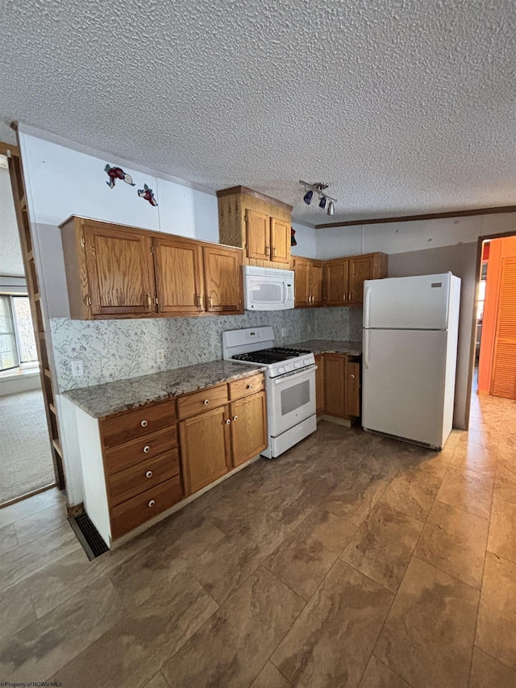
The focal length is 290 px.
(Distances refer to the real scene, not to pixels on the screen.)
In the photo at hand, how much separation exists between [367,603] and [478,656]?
470 millimetres

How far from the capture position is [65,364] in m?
2.08

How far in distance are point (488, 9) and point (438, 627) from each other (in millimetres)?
2592

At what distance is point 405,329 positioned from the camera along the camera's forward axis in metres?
3.01

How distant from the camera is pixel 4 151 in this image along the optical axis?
1.96 m

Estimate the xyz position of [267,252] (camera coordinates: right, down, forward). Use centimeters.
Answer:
(10, -100, 313)

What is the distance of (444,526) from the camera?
2.02 meters

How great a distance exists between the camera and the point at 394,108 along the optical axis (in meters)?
1.58

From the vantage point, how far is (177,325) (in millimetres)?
2723

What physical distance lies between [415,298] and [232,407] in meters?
2.13

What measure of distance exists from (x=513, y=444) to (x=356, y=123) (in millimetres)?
3548

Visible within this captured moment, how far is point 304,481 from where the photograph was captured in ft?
8.44

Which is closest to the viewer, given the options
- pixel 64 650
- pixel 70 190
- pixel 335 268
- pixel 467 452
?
pixel 64 650

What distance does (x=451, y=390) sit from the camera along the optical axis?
3193mm

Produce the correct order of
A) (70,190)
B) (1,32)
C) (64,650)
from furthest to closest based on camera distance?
(70,190), (64,650), (1,32)

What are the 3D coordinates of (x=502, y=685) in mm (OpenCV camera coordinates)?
(998, 1395, 1173)

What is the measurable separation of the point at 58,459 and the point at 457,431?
4.25 m

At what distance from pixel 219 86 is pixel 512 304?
5.16 m

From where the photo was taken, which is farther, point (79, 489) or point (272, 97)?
point (79, 489)

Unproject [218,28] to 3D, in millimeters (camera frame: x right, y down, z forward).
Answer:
(-153, -1208, 1102)

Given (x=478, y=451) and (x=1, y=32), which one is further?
(x=478, y=451)

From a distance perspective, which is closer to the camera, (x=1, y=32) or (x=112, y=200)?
(x=1, y=32)

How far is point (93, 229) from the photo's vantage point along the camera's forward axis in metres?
1.87
